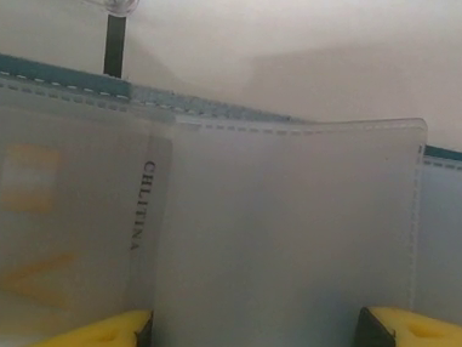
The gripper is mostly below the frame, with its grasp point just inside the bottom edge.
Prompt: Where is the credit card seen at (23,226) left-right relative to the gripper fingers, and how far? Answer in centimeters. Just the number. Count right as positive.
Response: -4.4

